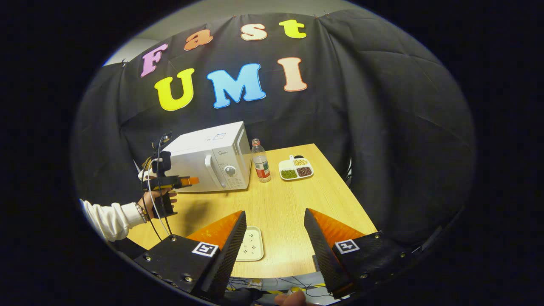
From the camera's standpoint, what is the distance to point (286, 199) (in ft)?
1.589

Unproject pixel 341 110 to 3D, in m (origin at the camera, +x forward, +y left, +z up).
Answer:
(0.768, -0.444, 0.341)

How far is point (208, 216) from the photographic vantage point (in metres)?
0.437

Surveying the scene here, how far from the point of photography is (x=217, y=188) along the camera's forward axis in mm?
548

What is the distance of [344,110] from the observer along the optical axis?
76.0cm

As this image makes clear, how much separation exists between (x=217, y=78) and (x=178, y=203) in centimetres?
80.9

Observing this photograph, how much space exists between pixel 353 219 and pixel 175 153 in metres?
0.709

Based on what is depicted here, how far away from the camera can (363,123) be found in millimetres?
628

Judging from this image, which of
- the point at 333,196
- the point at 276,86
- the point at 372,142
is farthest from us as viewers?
the point at 276,86

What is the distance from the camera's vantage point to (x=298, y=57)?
63.9 centimetres

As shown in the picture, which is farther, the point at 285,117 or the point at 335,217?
the point at 285,117

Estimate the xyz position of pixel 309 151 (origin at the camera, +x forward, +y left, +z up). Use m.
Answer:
(0.769, -0.208, 0.030)

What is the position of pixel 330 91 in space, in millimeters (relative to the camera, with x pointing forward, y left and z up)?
(740, -369, 477)

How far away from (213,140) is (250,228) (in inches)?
15.68

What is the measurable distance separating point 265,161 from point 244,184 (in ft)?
0.460

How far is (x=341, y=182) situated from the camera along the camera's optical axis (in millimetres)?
495

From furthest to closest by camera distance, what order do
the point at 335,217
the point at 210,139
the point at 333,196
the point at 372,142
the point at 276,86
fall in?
the point at 276,86, the point at 372,142, the point at 210,139, the point at 333,196, the point at 335,217

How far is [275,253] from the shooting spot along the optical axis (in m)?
0.294

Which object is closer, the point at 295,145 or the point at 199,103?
the point at 199,103

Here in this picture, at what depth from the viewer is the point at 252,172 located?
680 millimetres

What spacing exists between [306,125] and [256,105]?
341 mm

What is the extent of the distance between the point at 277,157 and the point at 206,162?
1.389 ft

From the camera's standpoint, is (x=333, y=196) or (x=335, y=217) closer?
(x=335, y=217)
